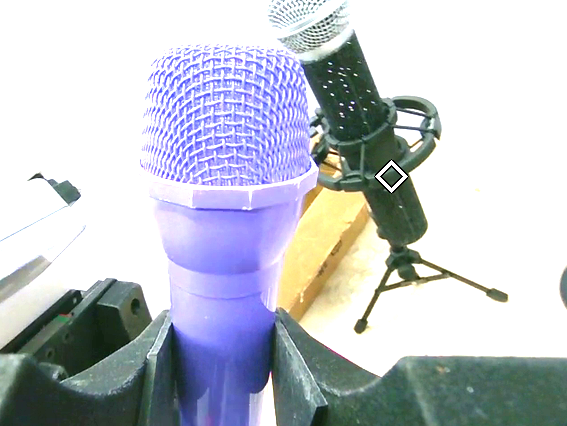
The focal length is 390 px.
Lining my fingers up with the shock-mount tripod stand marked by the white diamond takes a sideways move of 0.112 m to the right.
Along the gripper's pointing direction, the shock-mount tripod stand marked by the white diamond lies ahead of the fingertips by 0.126 m.
